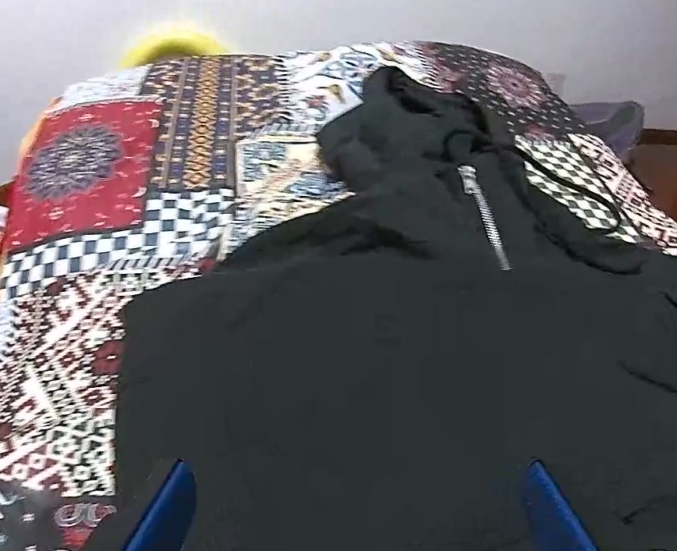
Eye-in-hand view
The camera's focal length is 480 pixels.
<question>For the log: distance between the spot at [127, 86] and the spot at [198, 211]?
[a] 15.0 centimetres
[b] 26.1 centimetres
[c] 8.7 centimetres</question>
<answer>[b]</answer>
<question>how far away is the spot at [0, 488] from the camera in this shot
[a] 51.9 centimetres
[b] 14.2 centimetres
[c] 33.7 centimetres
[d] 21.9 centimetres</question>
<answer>[d]</answer>
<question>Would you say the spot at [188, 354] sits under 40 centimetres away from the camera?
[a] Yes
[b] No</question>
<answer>[a]</answer>
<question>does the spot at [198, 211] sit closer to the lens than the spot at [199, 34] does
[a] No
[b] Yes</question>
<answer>[b]</answer>
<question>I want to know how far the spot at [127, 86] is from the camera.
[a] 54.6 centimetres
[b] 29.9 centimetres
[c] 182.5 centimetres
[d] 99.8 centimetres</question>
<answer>[a]</answer>
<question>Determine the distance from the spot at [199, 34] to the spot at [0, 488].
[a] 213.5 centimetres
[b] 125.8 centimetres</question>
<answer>[b]</answer>
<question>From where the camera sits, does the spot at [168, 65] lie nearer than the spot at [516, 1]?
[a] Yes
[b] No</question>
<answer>[a]</answer>
